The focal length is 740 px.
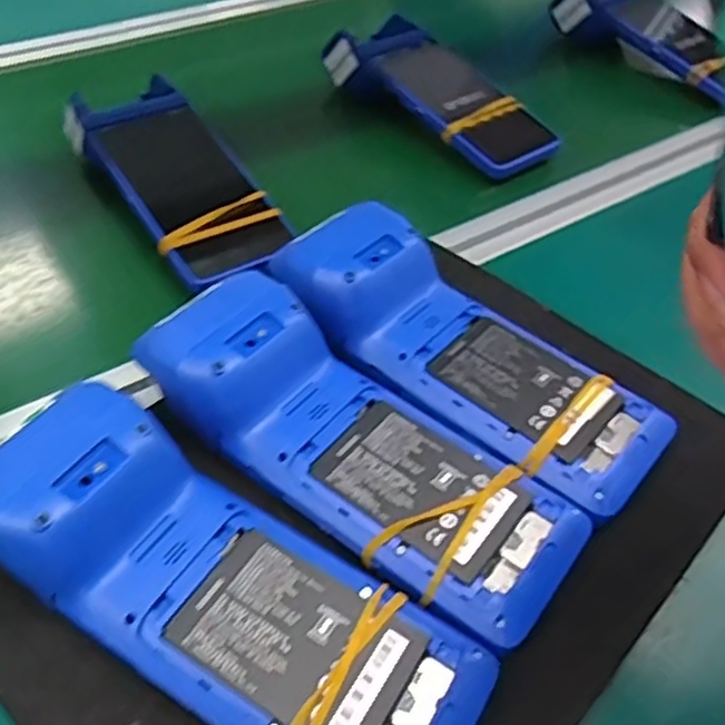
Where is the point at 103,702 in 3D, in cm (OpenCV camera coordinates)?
(-10.1, 13.2, 28.8)

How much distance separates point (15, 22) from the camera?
3.324 ft

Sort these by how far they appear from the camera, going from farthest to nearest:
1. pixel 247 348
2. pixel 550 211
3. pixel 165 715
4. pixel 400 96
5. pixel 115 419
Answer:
pixel 400 96
pixel 550 211
pixel 247 348
pixel 115 419
pixel 165 715

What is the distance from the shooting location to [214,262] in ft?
2.622

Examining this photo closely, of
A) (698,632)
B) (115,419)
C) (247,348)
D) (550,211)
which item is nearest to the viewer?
(115,419)

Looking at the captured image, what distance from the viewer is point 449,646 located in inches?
11.57

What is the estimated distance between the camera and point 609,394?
37.9cm

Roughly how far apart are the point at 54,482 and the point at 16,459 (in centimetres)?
2.1

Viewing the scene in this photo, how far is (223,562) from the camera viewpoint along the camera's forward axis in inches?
12.12

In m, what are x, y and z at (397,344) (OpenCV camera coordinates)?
(0.019, -0.010, 0.399)

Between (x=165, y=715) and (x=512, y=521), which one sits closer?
(x=165, y=715)

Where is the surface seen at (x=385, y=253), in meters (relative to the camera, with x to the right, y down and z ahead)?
(0.013, -0.060, 0.408)

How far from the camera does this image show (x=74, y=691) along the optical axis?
290 mm

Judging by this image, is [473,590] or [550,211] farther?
[550,211]

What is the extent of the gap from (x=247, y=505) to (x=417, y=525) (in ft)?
0.248

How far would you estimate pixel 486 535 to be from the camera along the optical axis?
323 millimetres

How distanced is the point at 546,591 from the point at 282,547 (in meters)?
0.114

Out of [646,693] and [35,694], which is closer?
[35,694]

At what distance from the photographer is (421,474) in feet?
1.124

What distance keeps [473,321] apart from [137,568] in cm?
22.2

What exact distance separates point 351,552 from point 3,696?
14.8 cm

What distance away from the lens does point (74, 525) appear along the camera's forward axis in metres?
0.289

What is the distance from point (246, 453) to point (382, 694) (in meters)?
0.127
